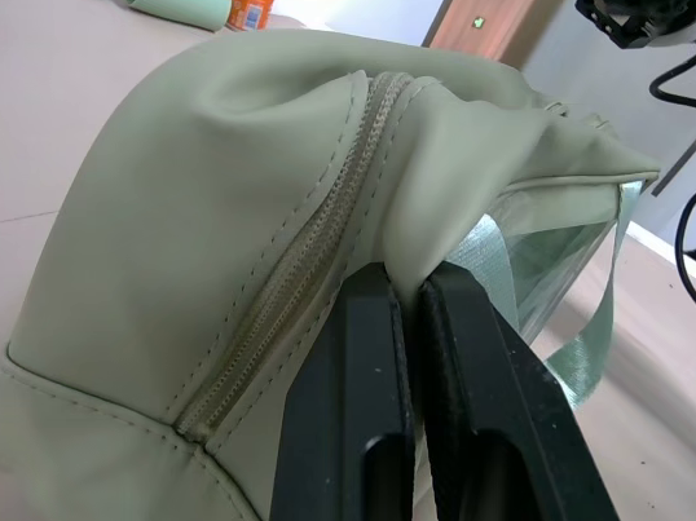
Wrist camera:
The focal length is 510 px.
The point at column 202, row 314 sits 106 mm from the camera.
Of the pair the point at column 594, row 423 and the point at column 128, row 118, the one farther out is the point at column 594, row 423.
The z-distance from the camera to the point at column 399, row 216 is 91 mm.
